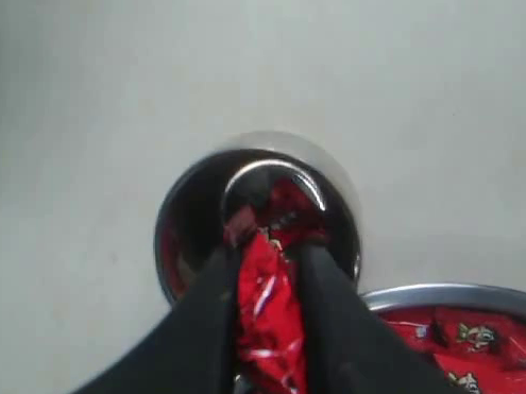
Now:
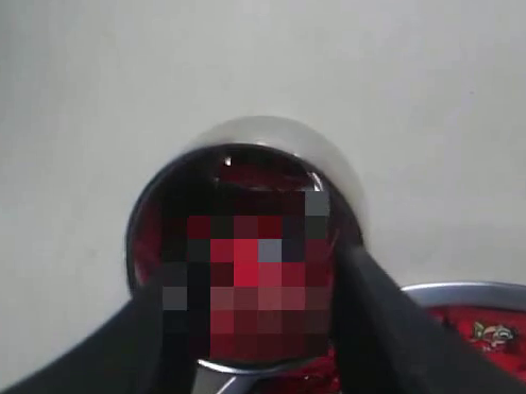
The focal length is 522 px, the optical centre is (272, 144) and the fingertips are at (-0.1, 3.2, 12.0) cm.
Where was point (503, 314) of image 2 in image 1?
[485, 316]
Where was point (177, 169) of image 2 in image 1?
[198, 173]
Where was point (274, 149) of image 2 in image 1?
[281, 154]
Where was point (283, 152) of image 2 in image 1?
[288, 156]
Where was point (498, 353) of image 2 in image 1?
[482, 353]
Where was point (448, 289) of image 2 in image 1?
[433, 290]
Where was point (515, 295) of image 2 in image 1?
[494, 296]
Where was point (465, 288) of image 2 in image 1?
[449, 289]
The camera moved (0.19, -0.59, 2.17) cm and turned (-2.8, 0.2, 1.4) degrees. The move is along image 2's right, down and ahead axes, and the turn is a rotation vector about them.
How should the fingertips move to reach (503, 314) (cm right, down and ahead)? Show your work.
Same point in image 1: (485, 316)
Lens distortion: small
Corrected for the turn = (485, 316) rotated by (2.8, -0.2, -1.4) degrees = (484, 283)
Disparity in y = 283 - 314 = -31 px
Pixels from centre = 283 - 144 = 139 px
Depth = (focal length * move down - pixels from centre * move ahead) / disparity = (522 * (-0.59) - 139 * 2.17) / (-31) = (-307.98 - 301.63) / (-31) = -609.61 / (-31) = 19.7 cm
Right of the camera = (x - centre x) * depth / focal length = (503 - 272) * 19.7 / 522 = 8.7 cm
Down from the camera = (y - centre y) * depth / focal length = (314 - 144) * 19.7 / 522 = 6.4 cm
Offset = (right, down, depth) - fingertips = (8.7, 6.4, 19.7) - (-0.1, 3.2, 12.0) = (8.8, 3.2, 7.7) cm
Would closing now pinch that exact spot? no
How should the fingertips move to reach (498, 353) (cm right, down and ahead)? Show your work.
Same point in image 1: (482, 353)
Lens distortion: small
Corrected for the turn = (482, 353) rotated by (2.8, -0.2, -1.4) degrees = (481, 319)
Disparity in y = 319 - 353 = -34 px
Pixels from centre = 319 - 144 = 175 px
Depth = (focal length * move down - pixels from centre * move ahead) / disparity = (522 * (-0.59) - 175 * 2.17) / (-34) = (-307.98 - 379.75) / (-34) = -687.73 / (-34) = 20.2 cm
Right of the camera = (x - centre x) * depth / focal length = (498 - 272) * 20.2 / 522 = 8.7 cm
Down from the camera = (y - centre y) * depth / focal length = (353 - 144) * 20.2 / 522 = 8.1 cm
Offset = (right, down, depth) - fingertips = (8.7, 8.1, 20.2) - (-0.1, 3.2, 12.0) = (8.8, 4.9, 8.2) cm
Would closing now pinch that exact spot? no
